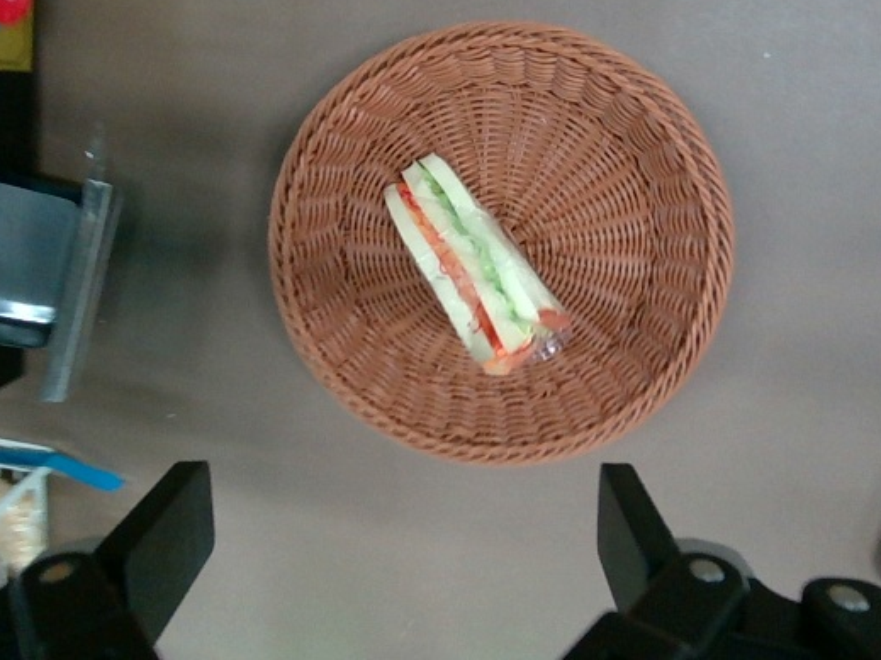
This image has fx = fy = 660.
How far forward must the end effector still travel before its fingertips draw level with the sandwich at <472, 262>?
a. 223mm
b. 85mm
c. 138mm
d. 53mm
a. 223mm
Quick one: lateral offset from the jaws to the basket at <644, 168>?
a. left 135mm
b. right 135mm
b. right 135mm
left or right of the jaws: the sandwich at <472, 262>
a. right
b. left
a. right
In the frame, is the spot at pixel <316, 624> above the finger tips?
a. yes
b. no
b. no
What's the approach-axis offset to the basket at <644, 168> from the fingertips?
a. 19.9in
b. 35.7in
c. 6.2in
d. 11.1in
d. 11.1in
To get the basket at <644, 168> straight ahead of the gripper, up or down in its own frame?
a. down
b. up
b. up
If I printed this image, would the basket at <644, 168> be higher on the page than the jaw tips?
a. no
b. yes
b. yes
